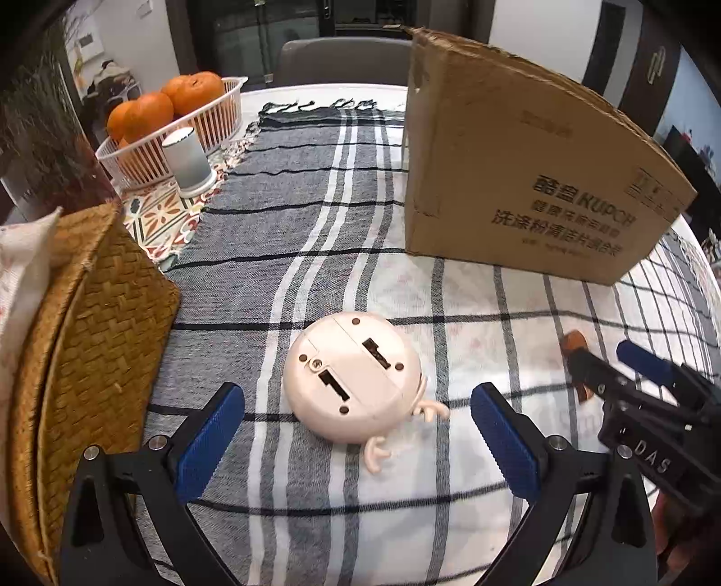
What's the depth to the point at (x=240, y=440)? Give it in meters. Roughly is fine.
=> Approximately 0.14 m.
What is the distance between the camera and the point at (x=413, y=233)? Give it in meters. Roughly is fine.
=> Approximately 0.18 m.
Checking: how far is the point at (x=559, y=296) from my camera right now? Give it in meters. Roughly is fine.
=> Approximately 0.19 m.
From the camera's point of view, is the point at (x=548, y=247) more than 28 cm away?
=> No.
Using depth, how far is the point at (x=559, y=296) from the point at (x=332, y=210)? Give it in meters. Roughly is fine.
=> Approximately 0.21 m.
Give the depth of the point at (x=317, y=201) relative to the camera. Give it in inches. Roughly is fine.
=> Approximately 9 in.
